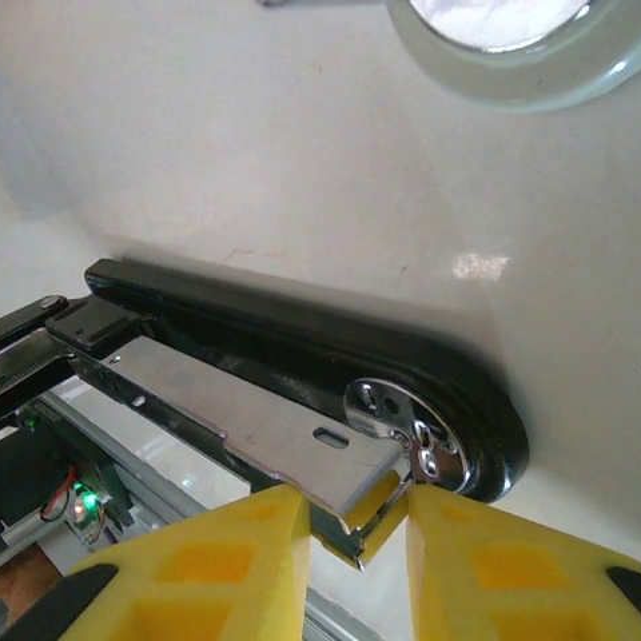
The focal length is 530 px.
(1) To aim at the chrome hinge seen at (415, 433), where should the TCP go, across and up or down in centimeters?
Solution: right 1.0 centimetres, then up 1.2 centimetres
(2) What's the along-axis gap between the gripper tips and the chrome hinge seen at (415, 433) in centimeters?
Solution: around 0.7 centimetres
